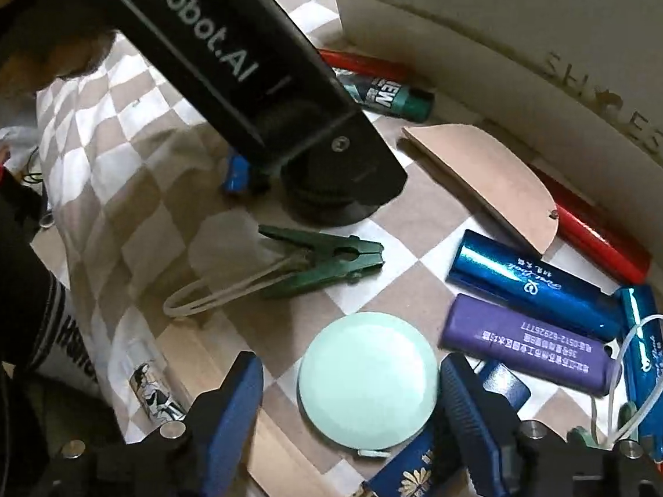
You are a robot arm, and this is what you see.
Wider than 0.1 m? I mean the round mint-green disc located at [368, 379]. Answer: No.
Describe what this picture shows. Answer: A robot gripper is positioned around a round mint-green object on a brown-and-white checked cloth, with a green clip, shiny blue and red items, a purple item with printed text and a cardboard box nearby.
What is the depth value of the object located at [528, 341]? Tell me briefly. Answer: 0.120 m from the camera.
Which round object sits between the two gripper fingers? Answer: A pale mint-green disc
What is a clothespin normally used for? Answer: Hanging laundry on a line
